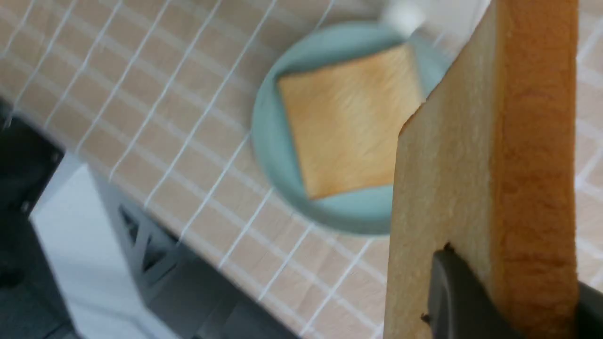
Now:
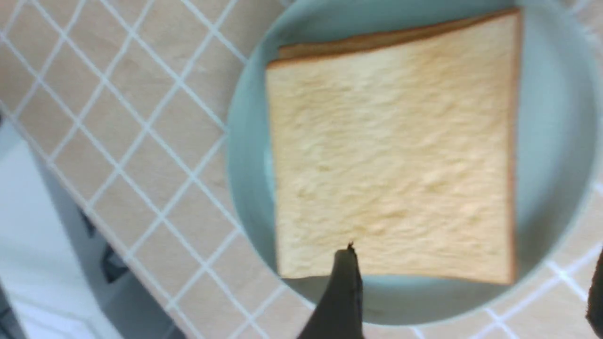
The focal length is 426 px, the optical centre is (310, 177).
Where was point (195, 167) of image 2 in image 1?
[229, 159]
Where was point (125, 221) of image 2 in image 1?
[175, 208]
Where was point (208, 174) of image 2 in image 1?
[239, 163]
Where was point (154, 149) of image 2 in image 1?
[199, 150]
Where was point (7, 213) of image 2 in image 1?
[59, 227]
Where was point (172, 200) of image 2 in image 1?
[213, 186]
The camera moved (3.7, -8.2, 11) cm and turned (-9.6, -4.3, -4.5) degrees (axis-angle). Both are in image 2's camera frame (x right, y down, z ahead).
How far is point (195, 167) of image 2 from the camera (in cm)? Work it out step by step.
In image 1: (229, 159)
Lens distortion: small
Corrected for the turn = (229, 159) rotated by (9.6, 4.3, 4.5) degrees = (265, 82)
Shift in y = 82 - 167 = -85 px
Pixels from centre = 82 - 177 = -95 px
Depth = (focal length · move down - pixels from centre · move ahead) / shift = (426 · (-8.2) - (-95) · 11) / (-85) = (-3493.2 - (-1045)) / (-85) = -2448.2 / (-85) = 28.8 cm
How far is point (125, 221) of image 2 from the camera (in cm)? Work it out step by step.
In image 1: (175, 208)
Lens distortion: small
Corrected for the turn = (175, 208) rotated by (9.6, 4.3, 4.5) degrees = (210, 127)
Shift in y = 127 - 221 = -94 px
Pixels from centre = 127 - 177 = -50 px
Depth = (focal length · move down - pixels from centre · move ahead) / shift = (426 · (-8.2) - (-50) · 11) / (-94) = (-3493.2 - (-550)) / (-94) = -2943.2 / (-94) = 31.3 cm
